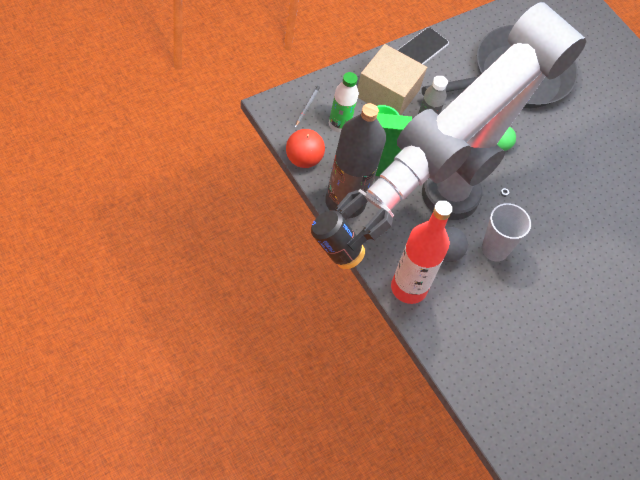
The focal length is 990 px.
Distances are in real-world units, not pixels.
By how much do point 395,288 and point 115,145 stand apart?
1380mm

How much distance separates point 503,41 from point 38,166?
4.739 ft

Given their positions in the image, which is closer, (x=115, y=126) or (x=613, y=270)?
(x=613, y=270)

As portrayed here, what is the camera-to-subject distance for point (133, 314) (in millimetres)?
2764

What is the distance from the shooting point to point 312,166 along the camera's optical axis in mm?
2100

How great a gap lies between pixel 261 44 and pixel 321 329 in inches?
42.00

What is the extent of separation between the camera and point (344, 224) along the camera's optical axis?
1.803 meters

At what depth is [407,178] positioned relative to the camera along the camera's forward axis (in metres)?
1.833

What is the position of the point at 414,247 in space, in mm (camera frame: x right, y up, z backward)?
(175, -14, -1832)

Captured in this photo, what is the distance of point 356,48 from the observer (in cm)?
337.1

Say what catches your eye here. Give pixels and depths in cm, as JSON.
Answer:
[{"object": "cup", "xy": [507, 225], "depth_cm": 205.0}, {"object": "bottle", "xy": [356, 157], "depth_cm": 188.7}]

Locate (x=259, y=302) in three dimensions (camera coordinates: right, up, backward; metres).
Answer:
(-0.173, -0.179, -2.832)

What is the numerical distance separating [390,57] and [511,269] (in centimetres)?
54.7

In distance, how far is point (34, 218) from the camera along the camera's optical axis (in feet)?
9.449

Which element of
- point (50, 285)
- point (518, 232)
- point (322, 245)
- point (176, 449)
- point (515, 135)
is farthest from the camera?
point (50, 285)

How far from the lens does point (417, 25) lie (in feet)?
11.353

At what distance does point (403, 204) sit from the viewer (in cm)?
210.8

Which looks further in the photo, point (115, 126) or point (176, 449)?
point (115, 126)
